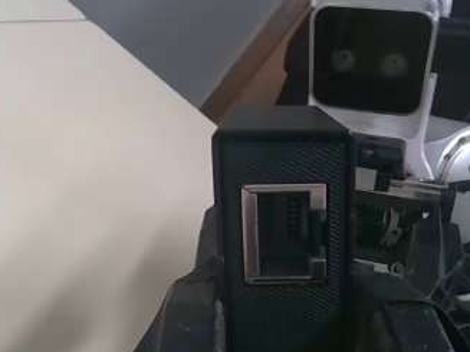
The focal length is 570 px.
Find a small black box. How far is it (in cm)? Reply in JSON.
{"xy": [282, 158], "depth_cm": 8.2}
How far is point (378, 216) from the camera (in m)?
0.19
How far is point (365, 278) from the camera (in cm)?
8.6
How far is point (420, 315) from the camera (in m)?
0.07
